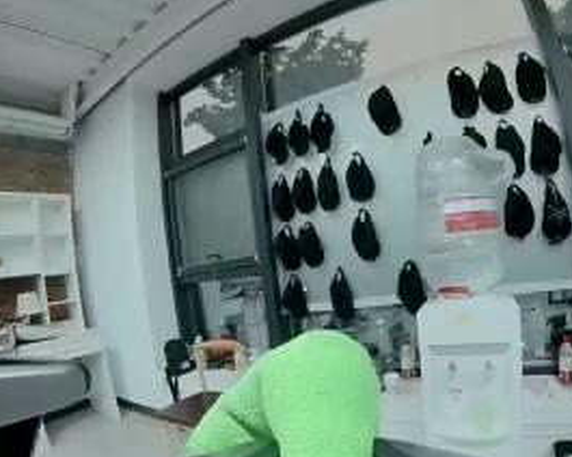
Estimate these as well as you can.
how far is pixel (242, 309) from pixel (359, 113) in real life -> About 1.46 meters apart.
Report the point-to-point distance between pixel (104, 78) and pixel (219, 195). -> Looks like 1.54 meters.
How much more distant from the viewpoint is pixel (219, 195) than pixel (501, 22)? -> Estimated 0.91 meters.
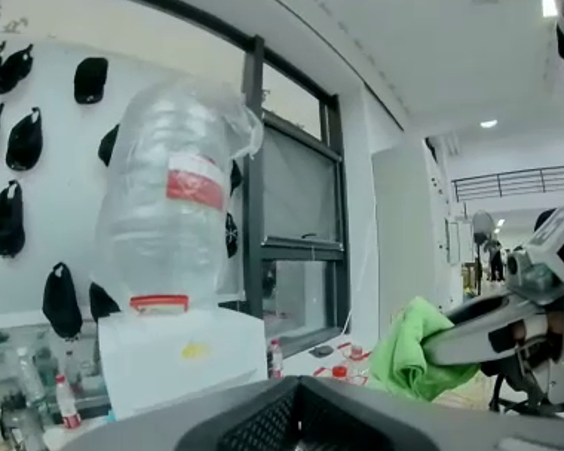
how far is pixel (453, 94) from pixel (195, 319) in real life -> About 3.28 meters apart.
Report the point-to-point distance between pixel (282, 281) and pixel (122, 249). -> Looks like 1.17 meters.
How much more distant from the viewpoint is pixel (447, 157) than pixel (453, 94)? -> Estimated 4.16 meters.
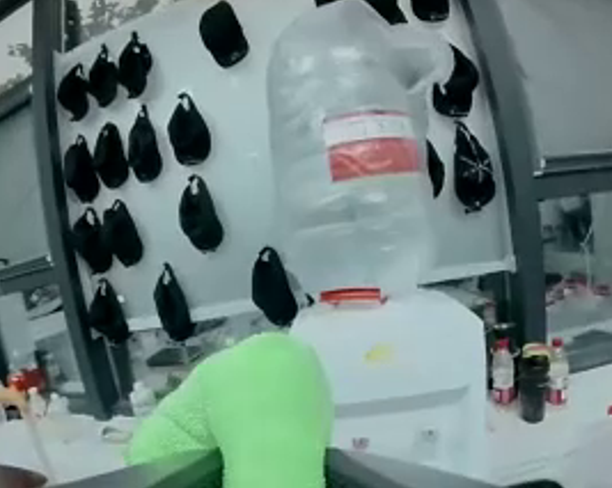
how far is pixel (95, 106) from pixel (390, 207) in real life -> About 1.33 meters apart.
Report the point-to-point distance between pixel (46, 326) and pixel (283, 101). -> Looks like 1.57 meters.
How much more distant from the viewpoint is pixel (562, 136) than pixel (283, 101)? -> Estimated 0.45 meters.
